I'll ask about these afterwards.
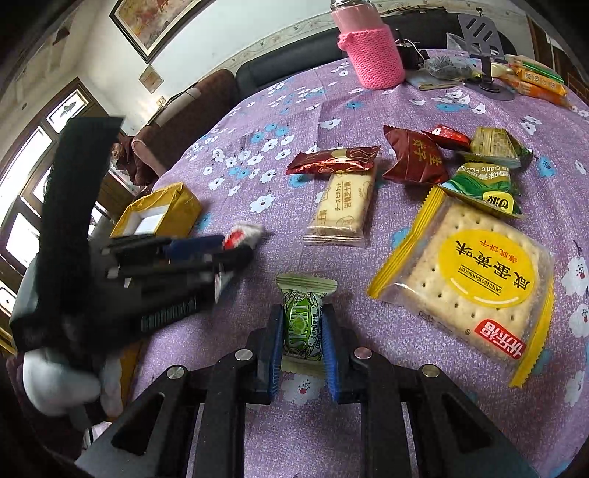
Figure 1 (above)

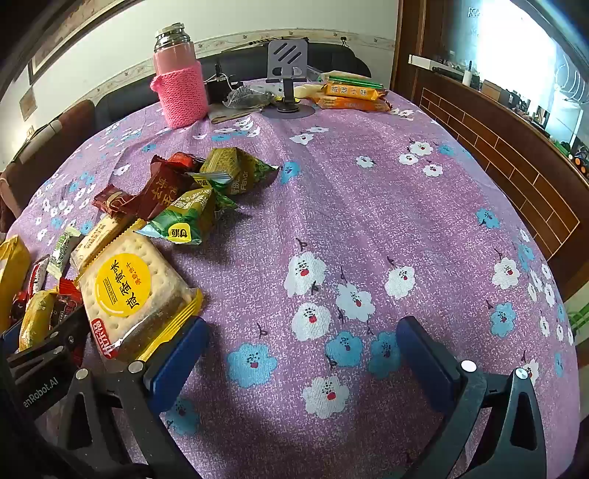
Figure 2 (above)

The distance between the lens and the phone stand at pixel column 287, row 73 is 0.249 m.
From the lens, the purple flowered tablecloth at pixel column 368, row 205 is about 0.159 m away.
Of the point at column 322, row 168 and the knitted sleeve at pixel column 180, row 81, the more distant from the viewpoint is the knitted sleeve at pixel column 180, row 81.
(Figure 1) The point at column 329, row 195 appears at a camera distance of 0.166 m.
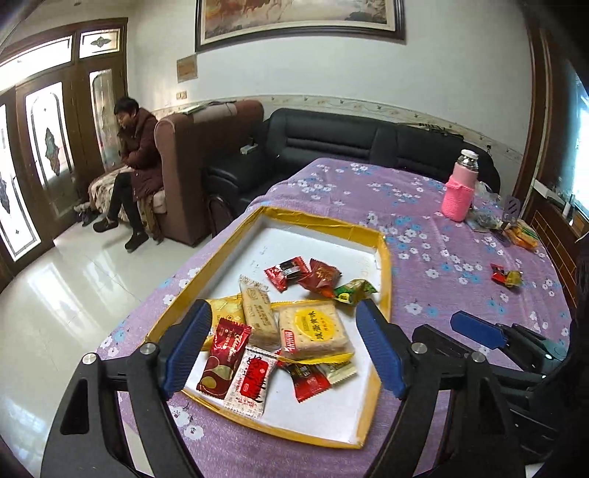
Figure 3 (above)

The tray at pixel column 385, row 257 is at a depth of 0.311 m.
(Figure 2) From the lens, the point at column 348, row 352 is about 0.095 m away.
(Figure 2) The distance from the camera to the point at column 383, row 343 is 0.100 m.
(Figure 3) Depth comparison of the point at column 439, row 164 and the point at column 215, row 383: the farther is the point at column 439, row 164.
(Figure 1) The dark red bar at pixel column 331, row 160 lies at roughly 0.171 m from the camera.
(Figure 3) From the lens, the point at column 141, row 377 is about 0.056 m away.
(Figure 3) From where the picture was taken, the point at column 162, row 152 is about 1.142 m away.
